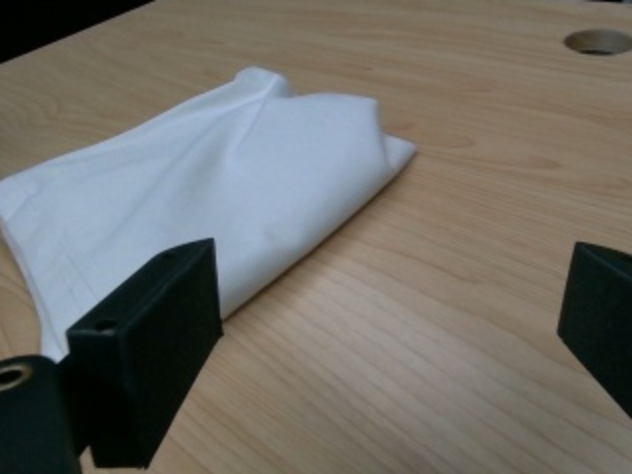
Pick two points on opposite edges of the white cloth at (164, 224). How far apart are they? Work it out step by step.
Actual span ≈ 18.6 cm
Endpoints: (28, 287), (379, 127)
Span in the image = √((379 - 28)² + (287 - 127)²) = 386 px
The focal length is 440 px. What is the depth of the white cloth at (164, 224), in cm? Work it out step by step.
Distance from the camera = focal length · actual span / span in the image = 440 · 18.6 / 386 = 21.2 cm
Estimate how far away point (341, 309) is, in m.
0.18
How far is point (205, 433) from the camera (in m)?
0.15
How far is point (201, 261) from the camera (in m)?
0.09
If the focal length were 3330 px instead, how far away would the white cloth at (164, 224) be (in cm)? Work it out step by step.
Distance from the camera = focal length · actual span / span in the image = 3330 · 18.6 / 386 = 160.5 cm
